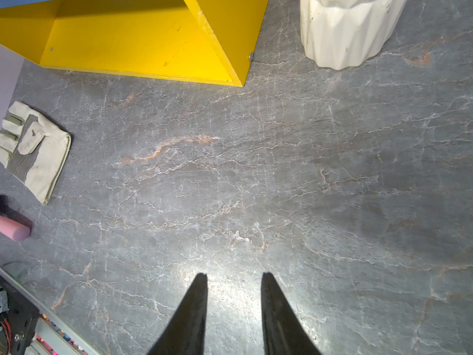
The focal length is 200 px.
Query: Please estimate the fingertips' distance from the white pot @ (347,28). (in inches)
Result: Approx. 8.0 in
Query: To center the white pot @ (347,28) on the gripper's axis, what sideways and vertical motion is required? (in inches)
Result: 3.8 in to the right / 4.5 in up
